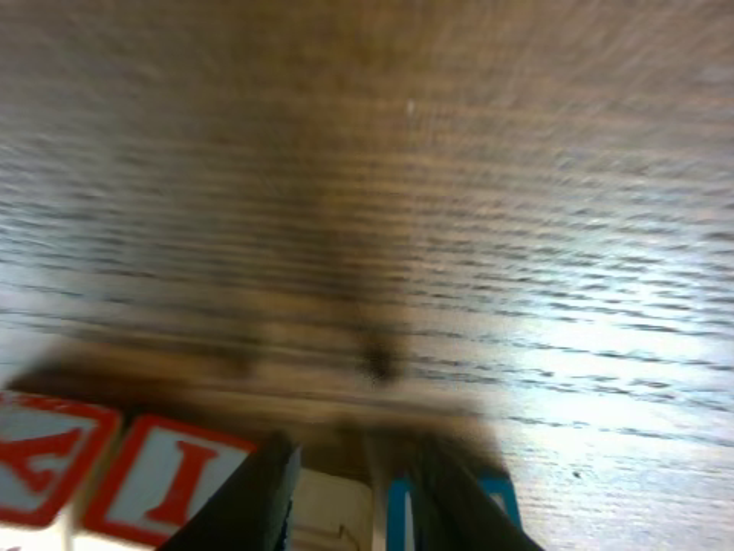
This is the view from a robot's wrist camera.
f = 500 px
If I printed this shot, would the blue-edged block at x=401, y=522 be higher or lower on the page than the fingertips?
Lower

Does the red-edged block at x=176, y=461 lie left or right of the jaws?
Left

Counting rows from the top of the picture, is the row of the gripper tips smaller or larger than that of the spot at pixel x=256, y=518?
Smaller

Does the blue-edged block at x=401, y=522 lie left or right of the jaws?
Right

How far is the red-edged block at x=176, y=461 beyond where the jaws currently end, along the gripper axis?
0.7 centimeters

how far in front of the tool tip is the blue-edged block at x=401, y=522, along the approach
0.5 centimeters

